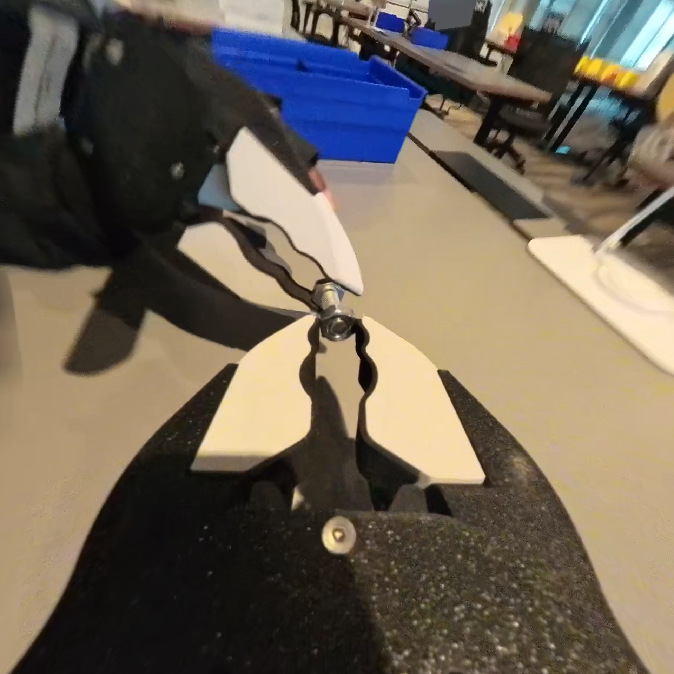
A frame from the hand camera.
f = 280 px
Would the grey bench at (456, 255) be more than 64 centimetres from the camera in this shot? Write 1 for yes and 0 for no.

0

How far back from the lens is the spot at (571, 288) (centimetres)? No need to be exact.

34 centimetres or so.

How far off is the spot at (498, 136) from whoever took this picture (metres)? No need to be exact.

3.63 metres.

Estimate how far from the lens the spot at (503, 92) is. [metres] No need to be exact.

Approximately 1.87 metres.

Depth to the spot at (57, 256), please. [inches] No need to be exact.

I'd say 9 inches.

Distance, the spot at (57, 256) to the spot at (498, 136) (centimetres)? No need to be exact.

Just about 481 centimetres.

